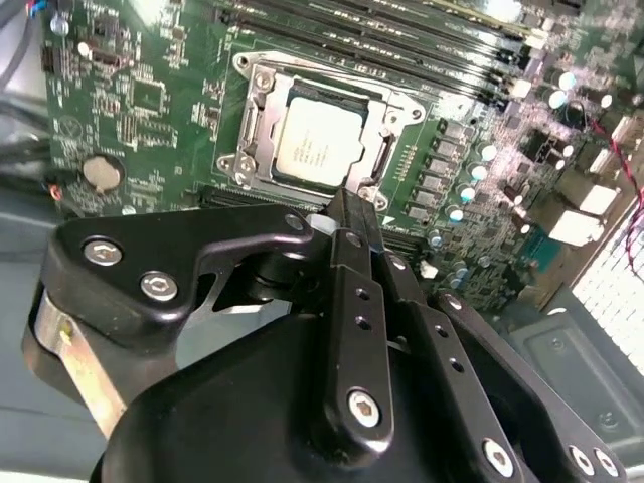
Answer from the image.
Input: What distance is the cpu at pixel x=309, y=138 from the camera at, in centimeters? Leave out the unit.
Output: 21.2
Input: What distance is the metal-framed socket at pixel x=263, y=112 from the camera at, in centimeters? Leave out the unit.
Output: 20.6
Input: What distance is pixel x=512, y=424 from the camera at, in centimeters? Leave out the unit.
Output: 9.0
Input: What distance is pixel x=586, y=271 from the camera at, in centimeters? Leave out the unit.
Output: 22.4
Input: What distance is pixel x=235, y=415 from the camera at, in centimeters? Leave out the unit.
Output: 6.0
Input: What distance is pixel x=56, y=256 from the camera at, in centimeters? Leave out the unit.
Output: 6.8
